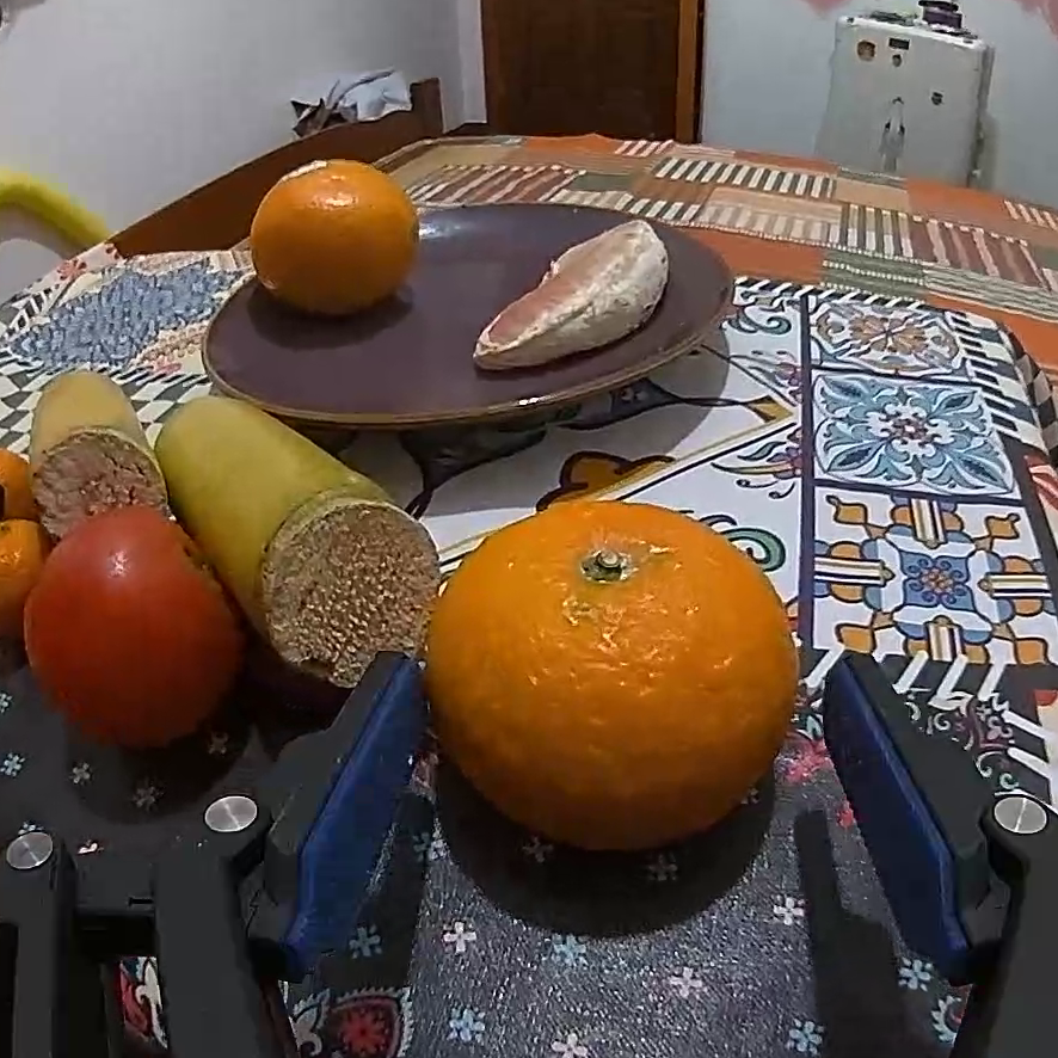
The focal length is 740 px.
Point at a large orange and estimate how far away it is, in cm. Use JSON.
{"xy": [613, 670], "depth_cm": 9.9}
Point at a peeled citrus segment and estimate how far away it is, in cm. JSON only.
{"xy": [577, 300], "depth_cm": 23.4}
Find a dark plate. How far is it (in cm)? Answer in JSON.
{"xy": [404, 366], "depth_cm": 24.3}
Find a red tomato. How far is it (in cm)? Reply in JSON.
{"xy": [135, 625], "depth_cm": 11.1}
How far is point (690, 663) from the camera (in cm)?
10.1
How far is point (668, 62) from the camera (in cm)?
237.5
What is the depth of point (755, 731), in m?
0.10
